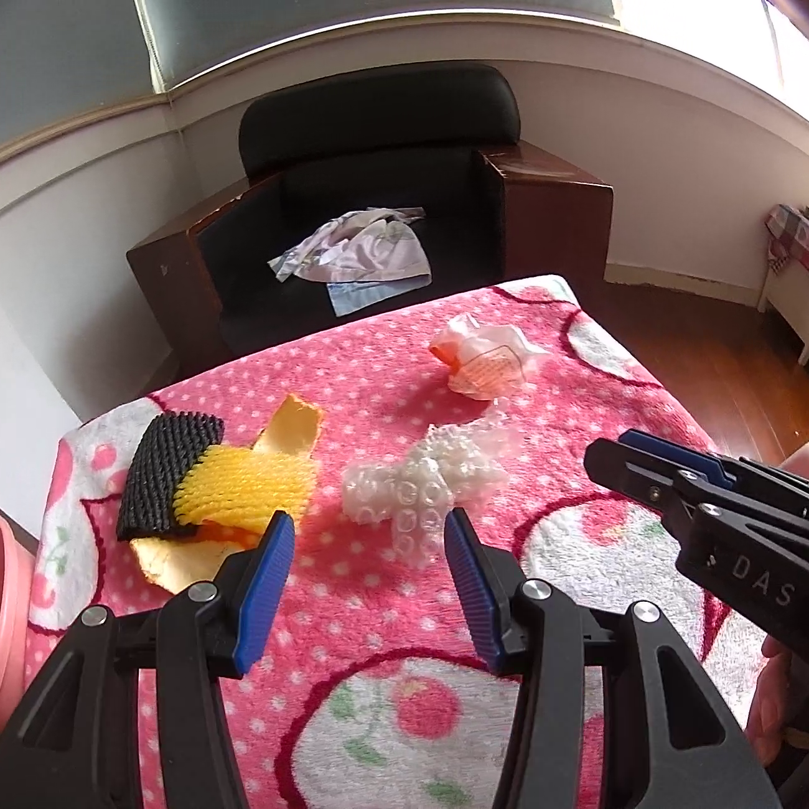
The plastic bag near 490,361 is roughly 6 cm across.
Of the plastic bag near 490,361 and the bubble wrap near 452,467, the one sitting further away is the plastic bag.
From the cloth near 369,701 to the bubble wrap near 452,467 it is 12 cm.
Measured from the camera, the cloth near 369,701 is 14 cm away.
